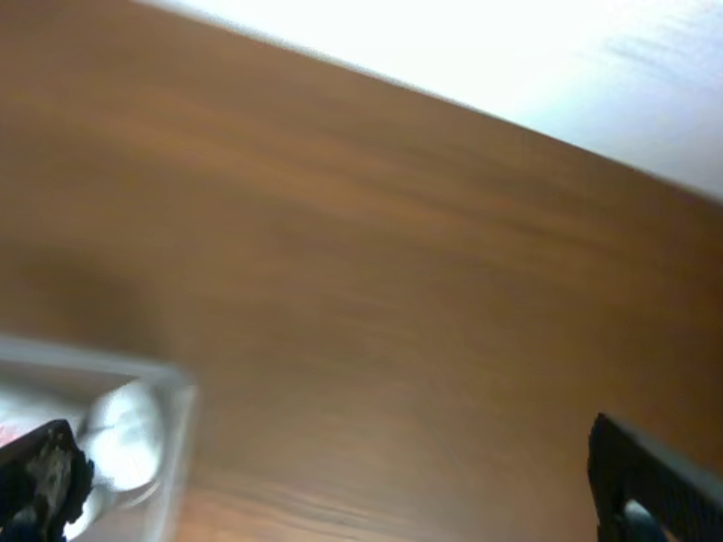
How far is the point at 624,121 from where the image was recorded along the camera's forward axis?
1.582 ft

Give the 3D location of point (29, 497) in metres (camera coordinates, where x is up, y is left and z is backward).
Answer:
(-0.037, 0.054, -0.074)

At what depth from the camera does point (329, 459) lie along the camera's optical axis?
416mm

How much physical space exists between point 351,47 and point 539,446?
1.355 ft

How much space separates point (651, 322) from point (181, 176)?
19.04 inches

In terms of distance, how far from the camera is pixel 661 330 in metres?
0.53

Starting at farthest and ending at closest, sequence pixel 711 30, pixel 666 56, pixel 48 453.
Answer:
pixel 666 56 > pixel 711 30 > pixel 48 453

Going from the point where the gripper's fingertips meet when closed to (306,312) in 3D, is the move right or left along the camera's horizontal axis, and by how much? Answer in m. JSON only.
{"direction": "left", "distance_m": 0.040}

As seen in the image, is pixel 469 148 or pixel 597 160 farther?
pixel 597 160

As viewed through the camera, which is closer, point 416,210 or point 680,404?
point 416,210

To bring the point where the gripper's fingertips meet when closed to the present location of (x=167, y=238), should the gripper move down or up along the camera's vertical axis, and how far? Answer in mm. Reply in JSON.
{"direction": "up", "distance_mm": 62}

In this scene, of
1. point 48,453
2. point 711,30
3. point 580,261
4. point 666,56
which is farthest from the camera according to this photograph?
point 580,261

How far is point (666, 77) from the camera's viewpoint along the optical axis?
42.0 centimetres

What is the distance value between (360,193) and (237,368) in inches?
7.60

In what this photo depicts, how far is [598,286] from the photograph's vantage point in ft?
1.69

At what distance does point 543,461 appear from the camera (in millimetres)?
470

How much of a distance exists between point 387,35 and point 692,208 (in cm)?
38.3

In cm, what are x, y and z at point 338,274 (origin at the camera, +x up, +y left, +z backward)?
(-0.3, 2.2, -44.0)

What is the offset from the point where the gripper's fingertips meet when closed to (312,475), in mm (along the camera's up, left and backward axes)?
(-138, 33, -316)

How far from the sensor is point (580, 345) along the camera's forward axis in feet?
1.64

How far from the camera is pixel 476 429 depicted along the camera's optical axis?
456 millimetres

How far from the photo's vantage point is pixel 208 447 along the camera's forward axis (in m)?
0.39

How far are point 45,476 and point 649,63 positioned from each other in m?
0.48

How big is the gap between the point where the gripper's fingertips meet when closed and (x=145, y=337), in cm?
33.9

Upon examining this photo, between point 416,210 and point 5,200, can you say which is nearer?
point 5,200

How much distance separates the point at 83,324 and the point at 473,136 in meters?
0.40

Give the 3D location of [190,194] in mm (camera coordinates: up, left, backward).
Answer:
(66, 149, -414)
